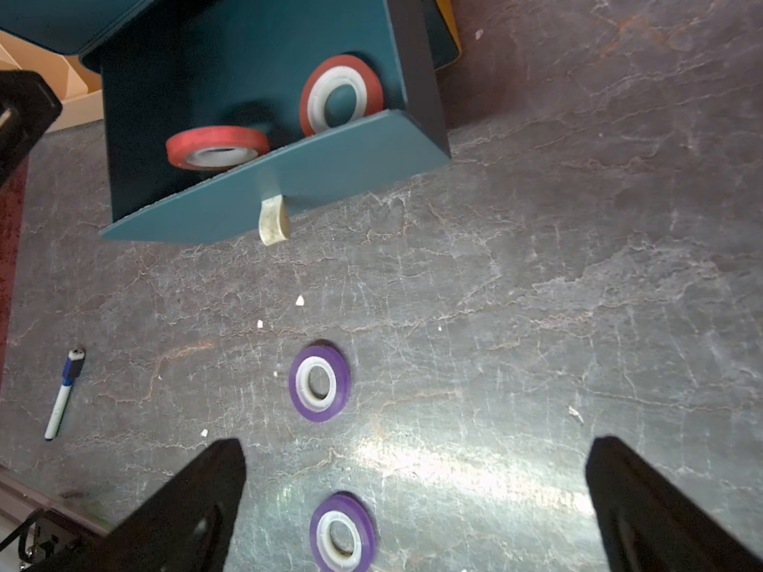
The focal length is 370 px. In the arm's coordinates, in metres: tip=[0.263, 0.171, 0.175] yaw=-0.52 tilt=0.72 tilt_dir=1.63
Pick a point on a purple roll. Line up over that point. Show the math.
Purple roll: at (344, 566)
Spot straight below the gripper: (520, 363)
Gap right in the picture ≈ -0.128 m
Gap up in the picture ≈ -0.145 m
Picture right, in the arm's axes = (cos(yaw), sin(yaw)) = (cos(-0.52), sin(-0.52)) = (0.868, -0.497)
Picture up, in the arm's axes = (-sin(yaw), cos(yaw)) = (0.497, 0.868)
Move = gap right × picture right + gap up × picture up = -0.128 × (0.868, -0.497) + (-0.145) × (0.497, 0.868) = (-0.183, -0.062) m
New position = tip + move = (0.263, 0.171) + (-0.183, -0.062) = (0.080, 0.109) m
Distance to move = √((-0.183)² + (-0.062)²) = 0.193 m
Lined up before the move (within 0.02 m)? 0.193 ≥ 0.02, so no
